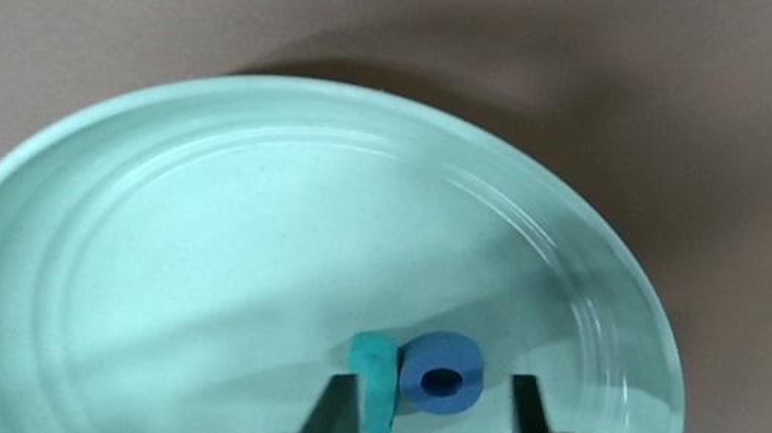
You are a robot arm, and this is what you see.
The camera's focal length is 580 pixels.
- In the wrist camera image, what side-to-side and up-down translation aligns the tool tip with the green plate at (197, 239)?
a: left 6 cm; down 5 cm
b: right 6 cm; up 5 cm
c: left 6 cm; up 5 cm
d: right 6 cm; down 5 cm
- c
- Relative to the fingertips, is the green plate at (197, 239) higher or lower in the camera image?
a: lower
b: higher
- b
